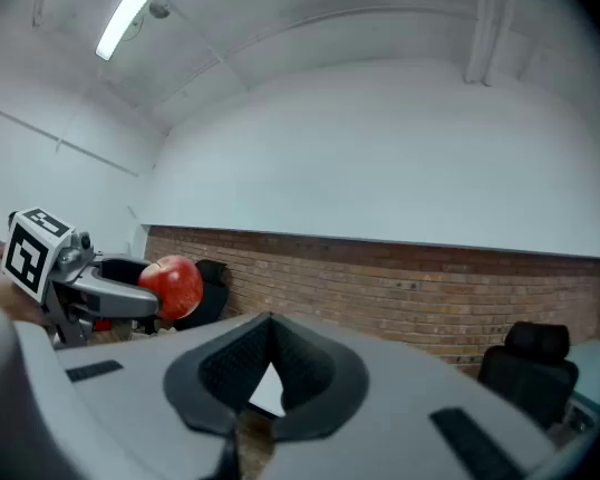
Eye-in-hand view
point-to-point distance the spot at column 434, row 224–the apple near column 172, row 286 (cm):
104.2
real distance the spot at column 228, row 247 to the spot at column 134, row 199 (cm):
180.5
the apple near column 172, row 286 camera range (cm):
15.8
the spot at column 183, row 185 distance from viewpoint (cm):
145.3
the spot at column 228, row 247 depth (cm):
130.3
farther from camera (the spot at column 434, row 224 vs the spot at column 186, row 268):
spot at column 434, row 224
